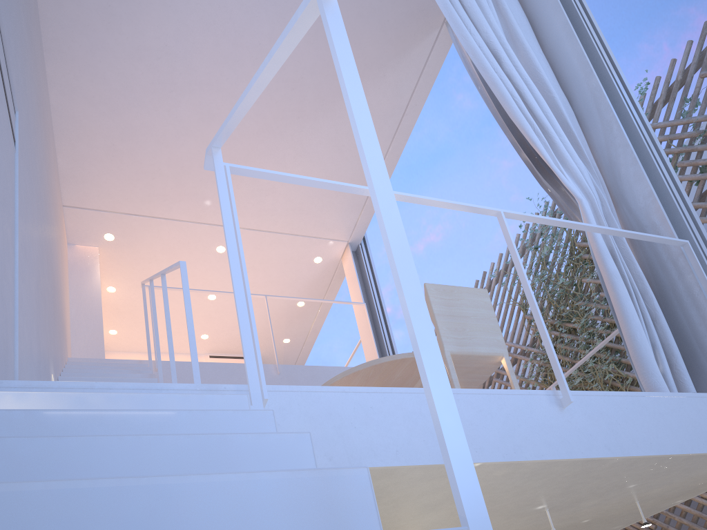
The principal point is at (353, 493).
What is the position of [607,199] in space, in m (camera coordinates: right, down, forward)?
(0.83, -0.96, 1.86)

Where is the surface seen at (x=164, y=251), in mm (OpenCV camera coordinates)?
(-1208, -1547, 3633)

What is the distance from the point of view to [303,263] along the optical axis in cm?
397

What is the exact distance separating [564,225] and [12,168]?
1.38 metres

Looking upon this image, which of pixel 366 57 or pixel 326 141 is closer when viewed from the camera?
pixel 366 57

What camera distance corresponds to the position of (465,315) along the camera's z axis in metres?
1.45

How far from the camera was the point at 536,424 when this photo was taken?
3.85ft

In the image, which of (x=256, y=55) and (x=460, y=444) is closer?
(x=460, y=444)

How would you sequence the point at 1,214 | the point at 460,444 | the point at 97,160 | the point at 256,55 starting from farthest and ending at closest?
the point at 97,160 → the point at 256,55 → the point at 1,214 → the point at 460,444

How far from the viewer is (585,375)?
4.06m

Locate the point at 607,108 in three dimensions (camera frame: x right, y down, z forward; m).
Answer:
(0.83, -1.27, 1.87)

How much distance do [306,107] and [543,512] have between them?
2590mm

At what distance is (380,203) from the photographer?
1.42 ft

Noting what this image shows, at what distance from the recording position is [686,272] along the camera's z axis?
5.40ft

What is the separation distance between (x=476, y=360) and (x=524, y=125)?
977 millimetres

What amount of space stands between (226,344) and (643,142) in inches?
135

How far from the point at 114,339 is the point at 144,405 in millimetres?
4005

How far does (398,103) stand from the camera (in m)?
3.02

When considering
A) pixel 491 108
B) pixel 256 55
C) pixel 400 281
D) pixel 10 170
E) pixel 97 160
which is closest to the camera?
pixel 400 281

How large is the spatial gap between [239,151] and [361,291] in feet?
3.53

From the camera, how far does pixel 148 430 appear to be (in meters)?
0.64

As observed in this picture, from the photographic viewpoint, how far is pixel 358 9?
2.57m

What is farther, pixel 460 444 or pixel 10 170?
pixel 10 170
